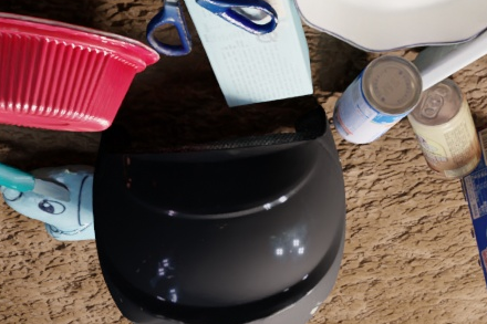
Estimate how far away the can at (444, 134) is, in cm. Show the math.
Opposite edges: (428, 88), (465, 175)
Physical size ≈ 9.2 cm
Size in pixels = sqrt((465 - 428)^2 + (175 - 88)^2) = 95 px
Focal length ≈ 1020 px
Distance = focal length * physical size / size in pixels = 1020 * 9.2 / 95 = 98.8 cm
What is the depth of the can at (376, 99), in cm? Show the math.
Opposite edges: (412, 62), (343, 138)
Physical size ≈ 9.2 cm
Size in pixels = sqrt((412 - 343)^2 + (138 - 62)^2) = 103 px
Distance = focal length * physical size / size in pixels = 1020 * 9.2 / 103 = 91.1 cm
